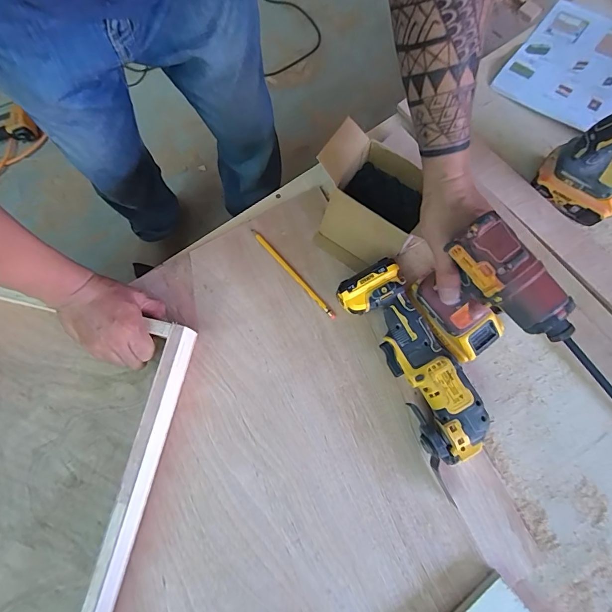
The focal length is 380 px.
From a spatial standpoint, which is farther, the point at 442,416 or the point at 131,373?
the point at 131,373

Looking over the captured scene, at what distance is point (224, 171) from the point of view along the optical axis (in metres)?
0.877

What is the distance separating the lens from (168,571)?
0.483m

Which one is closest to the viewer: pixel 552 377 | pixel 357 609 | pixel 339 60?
pixel 357 609

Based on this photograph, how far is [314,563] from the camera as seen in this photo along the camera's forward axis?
0.480 meters

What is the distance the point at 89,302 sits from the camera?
18.42 inches

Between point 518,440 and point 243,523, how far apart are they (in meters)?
0.382

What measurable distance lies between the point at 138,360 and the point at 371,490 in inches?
13.75

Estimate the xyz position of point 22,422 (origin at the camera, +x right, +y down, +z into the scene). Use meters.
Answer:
(-0.388, 0.159, 0.522)

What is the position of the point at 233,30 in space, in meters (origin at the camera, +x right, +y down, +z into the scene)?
(-0.098, -0.368, 0.510)

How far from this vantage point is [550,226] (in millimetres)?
559

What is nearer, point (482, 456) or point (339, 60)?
point (482, 456)

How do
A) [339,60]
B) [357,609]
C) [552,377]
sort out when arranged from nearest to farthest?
[357,609] < [552,377] < [339,60]

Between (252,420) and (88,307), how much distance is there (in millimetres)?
254

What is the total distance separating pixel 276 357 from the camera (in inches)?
21.29

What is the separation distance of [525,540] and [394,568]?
0.170 m

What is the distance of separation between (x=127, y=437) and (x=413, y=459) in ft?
1.258

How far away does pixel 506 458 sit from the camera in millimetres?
509

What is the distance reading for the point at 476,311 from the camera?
43.3 cm

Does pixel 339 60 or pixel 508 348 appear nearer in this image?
pixel 508 348

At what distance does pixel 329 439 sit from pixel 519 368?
28.6 centimetres

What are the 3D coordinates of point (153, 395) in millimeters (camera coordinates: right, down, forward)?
(-193, 113, 481)

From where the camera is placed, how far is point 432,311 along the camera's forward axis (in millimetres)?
502
